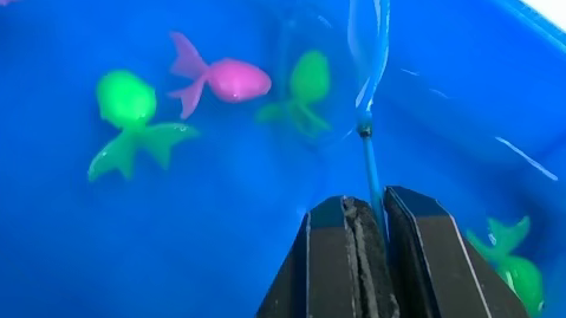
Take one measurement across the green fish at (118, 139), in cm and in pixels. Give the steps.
Actual size ~ 3.2 cm
Endpoints: (88, 171), (155, 101)
Size in the image = sqrt((155 - 88)**2 + (171 - 101)**2) = 97 px
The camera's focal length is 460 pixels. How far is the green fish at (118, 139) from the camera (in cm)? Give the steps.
Depth = focal length * actual size / size in the image = 460 * 3.2 / 97 = 15.2 cm
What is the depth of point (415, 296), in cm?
6.4
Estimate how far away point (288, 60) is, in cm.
18.2
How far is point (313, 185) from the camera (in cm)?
16.8
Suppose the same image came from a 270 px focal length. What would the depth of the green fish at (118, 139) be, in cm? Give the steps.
Depth = focal length * actual size / size in the image = 270 * 3.2 / 97 = 8.9 cm
